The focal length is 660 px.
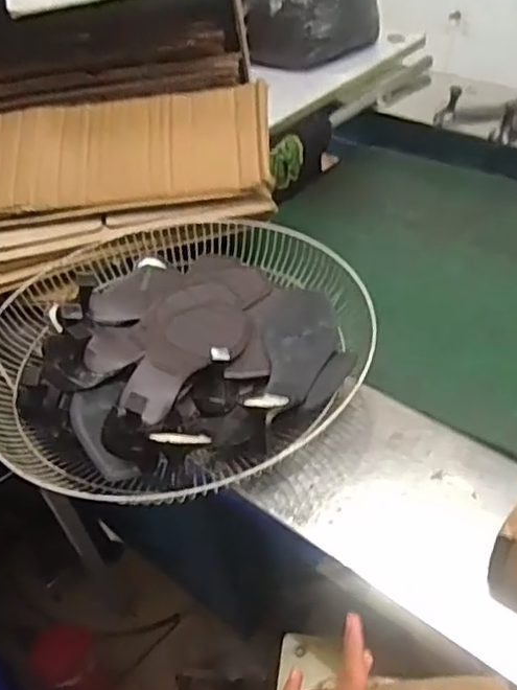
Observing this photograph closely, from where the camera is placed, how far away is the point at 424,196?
1.125m

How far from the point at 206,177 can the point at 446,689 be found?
0.712 m

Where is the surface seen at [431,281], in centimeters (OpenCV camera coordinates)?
(23.1, -7.4, 88.6)

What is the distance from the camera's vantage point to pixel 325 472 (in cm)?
64.3

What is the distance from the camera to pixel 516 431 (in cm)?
71.2

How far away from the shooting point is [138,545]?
4.655 feet

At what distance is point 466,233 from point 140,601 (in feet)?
3.358

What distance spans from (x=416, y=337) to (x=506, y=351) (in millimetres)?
105

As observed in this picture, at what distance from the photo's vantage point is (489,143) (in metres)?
1.153

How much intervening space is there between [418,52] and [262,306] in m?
0.857

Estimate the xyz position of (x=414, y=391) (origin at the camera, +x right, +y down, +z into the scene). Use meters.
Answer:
(0.180, 0.060, 0.751)

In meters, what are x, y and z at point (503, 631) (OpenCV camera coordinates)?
(0.211, 0.248, 0.525)

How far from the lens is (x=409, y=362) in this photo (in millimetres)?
777

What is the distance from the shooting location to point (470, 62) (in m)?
2.067

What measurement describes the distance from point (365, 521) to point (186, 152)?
58.4 cm

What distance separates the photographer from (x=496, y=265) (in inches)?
36.34

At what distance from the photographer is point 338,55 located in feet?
4.597
